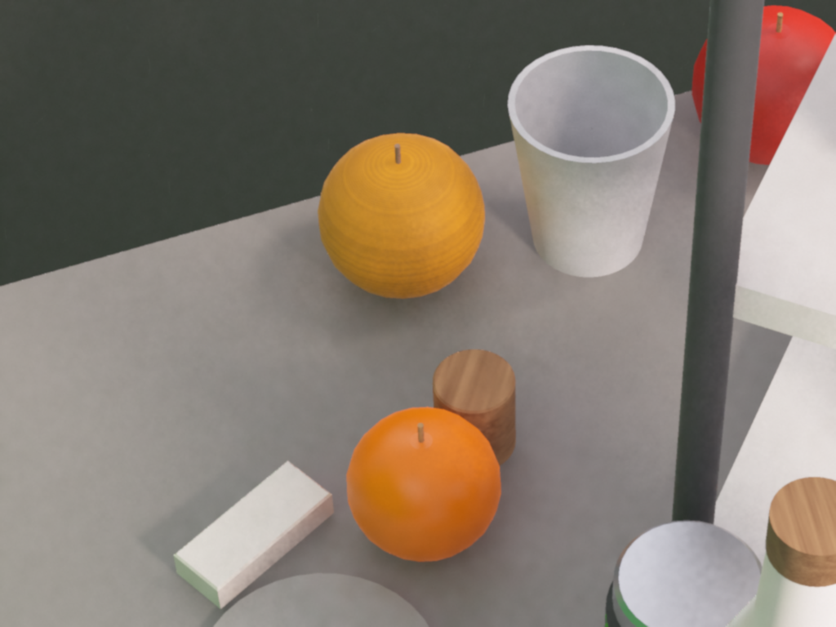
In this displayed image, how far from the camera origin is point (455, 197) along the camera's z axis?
108.6 cm

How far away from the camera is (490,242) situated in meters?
1.148

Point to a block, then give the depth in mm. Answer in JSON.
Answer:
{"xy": [254, 534], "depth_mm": 1025}

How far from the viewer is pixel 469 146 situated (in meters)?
1.576

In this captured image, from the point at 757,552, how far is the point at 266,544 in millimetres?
203

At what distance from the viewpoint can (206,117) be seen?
1.477m

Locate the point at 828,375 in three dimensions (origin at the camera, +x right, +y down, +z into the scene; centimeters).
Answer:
(17.8, 2.7, 106.6)

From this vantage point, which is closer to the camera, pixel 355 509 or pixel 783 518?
pixel 783 518

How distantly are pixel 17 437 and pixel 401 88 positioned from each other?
1.654ft

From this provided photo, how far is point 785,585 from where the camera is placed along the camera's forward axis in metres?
0.766

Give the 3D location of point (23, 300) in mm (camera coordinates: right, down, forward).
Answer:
(-182, -6, 1134)

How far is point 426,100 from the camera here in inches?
60.33

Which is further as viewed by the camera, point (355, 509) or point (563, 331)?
point (563, 331)

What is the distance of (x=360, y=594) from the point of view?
1.016 metres

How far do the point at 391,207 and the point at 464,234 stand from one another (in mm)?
37

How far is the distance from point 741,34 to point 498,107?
78.8 cm

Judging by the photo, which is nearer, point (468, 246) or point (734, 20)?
point (734, 20)

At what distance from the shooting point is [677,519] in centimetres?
97.6
